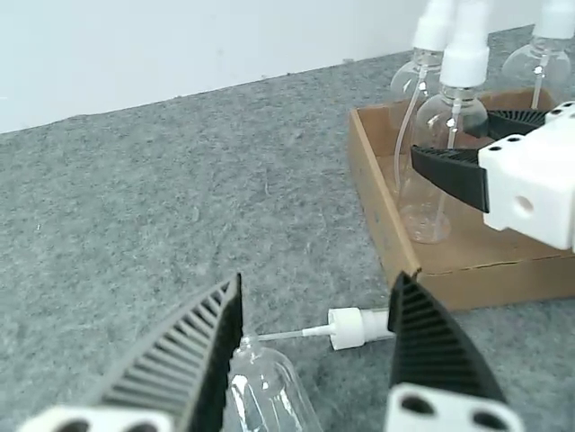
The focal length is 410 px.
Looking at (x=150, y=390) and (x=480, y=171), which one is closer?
(x=150, y=390)

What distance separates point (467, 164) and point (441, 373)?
14.4 centimetres

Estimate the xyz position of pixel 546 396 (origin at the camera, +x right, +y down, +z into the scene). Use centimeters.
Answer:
(14.9, 10.1, 22.8)

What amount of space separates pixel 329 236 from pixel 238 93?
0.660ft

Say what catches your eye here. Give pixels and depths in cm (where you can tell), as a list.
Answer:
- cardboard box (377, 207): 27.6 cm
- clear bottle (265, 388)

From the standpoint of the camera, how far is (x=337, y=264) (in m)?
0.289

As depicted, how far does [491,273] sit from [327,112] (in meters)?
0.224

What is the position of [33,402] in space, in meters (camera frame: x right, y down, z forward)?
(-0.146, 0.111, 0.242)

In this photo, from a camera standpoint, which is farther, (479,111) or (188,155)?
(188,155)

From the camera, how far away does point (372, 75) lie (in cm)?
43.8

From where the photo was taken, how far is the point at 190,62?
1.444ft

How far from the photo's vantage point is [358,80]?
432mm

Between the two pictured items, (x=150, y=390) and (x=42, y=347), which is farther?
(x=42, y=347)

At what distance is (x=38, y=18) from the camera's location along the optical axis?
38.0 centimetres

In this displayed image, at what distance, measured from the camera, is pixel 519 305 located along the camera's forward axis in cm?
26.0

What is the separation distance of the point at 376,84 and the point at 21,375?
39.4 centimetres

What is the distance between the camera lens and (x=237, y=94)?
0.422m

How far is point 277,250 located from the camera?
0.297 metres
